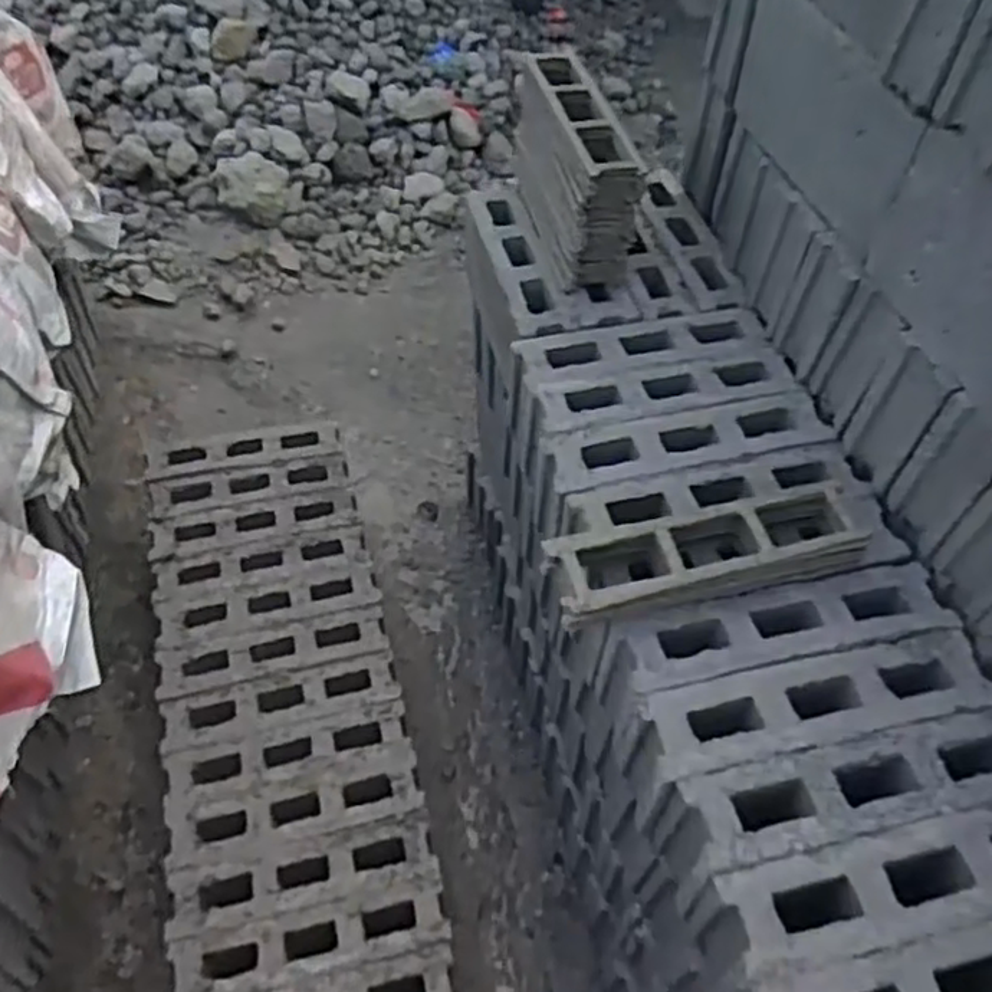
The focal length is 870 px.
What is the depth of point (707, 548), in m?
0.99
